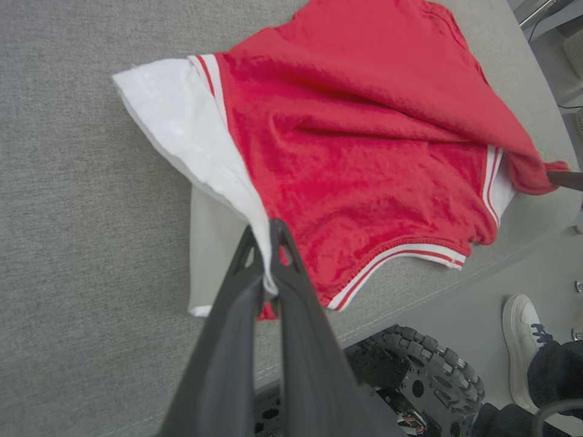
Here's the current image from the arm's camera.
quick q: the spot at column 562, row 254 under 300cm from the cam?
=> Yes.
how far away is the spot at column 505, row 165 from the camera in this shot
=> 34.1cm.
Would you say the spot at column 0, row 172 sits under 30cm away from the camera?
=> Yes.
What's the depth to the spot at column 402, row 79?
=> 25.0cm.
How far is the spot at column 40, row 423 from the spot at column 404, row 223?
=> 27.0cm.
